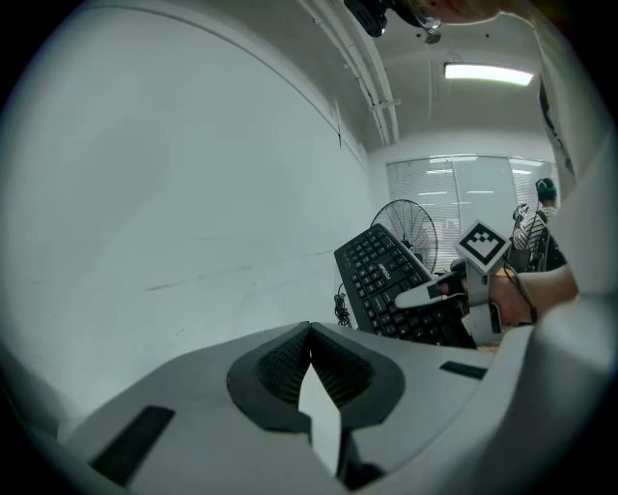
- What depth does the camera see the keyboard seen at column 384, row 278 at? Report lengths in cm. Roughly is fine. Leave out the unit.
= 25
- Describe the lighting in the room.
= The room is lit by a bright rectangular ceiling light, with a cool, slightly greenish cast.
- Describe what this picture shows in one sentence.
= A fisheye view from a gripper shows a black keyboard held up beside a white surface by a hand wearing a device with a black-and-white square marker, with a fan and another person in the background.
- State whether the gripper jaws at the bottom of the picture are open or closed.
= The gripper jaws are closed, with their tips together.
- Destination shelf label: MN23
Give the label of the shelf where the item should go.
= MN23
